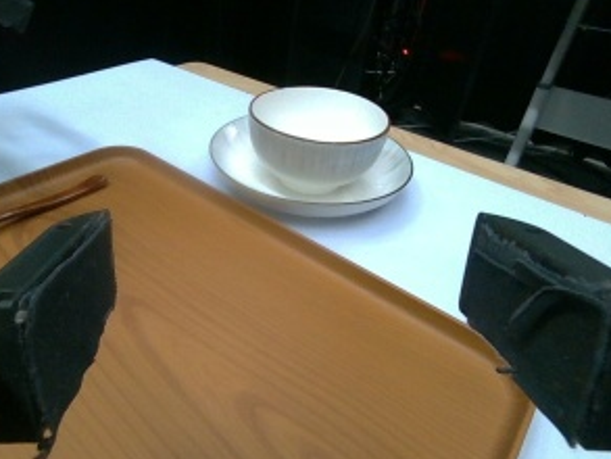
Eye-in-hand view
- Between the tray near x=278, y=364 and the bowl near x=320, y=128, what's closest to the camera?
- The tray.
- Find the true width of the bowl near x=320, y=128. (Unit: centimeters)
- Around 10.2 cm.
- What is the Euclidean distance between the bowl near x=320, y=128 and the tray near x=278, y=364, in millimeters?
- Around 235 mm.
